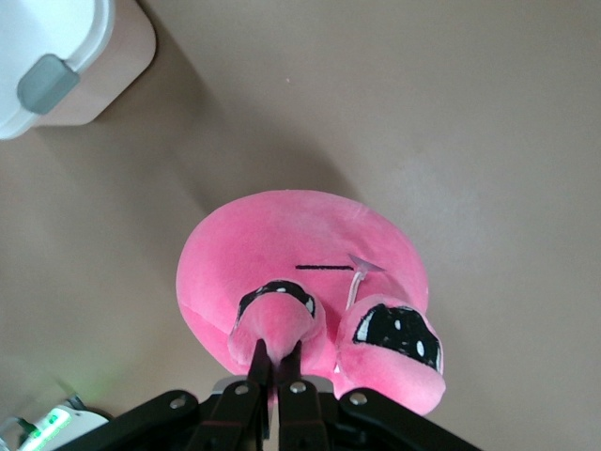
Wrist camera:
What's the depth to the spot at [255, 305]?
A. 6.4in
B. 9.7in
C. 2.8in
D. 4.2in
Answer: A
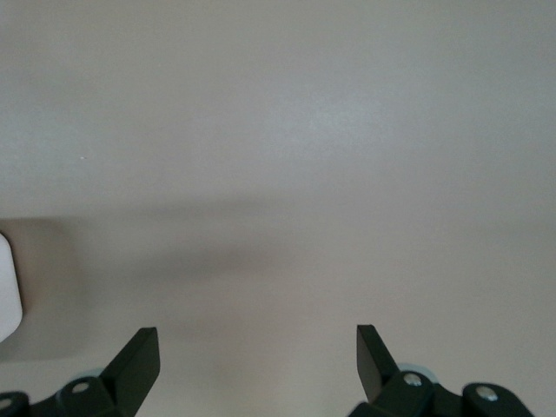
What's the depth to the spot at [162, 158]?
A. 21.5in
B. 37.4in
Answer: A
